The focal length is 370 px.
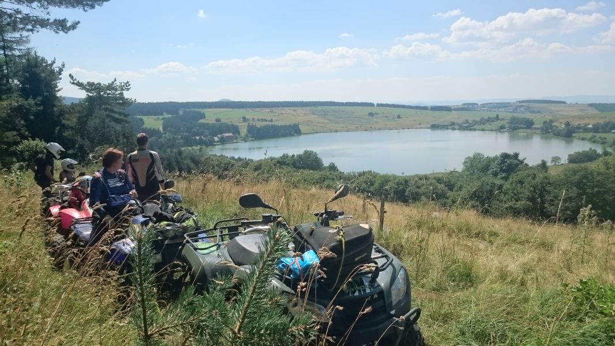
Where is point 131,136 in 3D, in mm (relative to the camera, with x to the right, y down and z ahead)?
(-13819, -2868, 28750)

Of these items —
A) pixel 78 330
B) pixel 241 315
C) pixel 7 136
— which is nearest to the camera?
pixel 241 315

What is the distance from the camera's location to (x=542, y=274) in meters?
4.81

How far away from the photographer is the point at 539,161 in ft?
162

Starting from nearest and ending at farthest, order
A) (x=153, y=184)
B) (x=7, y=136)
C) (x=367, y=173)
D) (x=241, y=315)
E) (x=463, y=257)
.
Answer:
(x=241, y=315)
(x=463, y=257)
(x=153, y=184)
(x=7, y=136)
(x=367, y=173)

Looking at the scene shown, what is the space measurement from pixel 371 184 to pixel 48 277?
13209 millimetres

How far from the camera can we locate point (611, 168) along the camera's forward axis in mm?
34875

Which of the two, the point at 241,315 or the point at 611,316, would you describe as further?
the point at 611,316

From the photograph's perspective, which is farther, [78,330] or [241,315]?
[78,330]

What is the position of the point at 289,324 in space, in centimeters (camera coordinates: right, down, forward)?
(-6, 53, 128)

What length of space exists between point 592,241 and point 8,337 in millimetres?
7587

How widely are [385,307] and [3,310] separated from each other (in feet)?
7.70

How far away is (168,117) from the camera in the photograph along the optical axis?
7138 centimetres

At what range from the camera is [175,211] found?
476 cm

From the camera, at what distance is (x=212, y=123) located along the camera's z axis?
79.5m

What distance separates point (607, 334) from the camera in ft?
10.2

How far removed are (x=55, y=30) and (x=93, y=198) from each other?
677 inches

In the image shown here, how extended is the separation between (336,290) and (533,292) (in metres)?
2.79

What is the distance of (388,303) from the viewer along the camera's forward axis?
2.66 m

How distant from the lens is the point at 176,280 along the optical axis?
3.96 meters

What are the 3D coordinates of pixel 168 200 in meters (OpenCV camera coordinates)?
(-1.94, 0.38, 5.12)

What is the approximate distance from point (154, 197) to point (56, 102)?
799 inches

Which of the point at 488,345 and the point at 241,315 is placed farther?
the point at 488,345
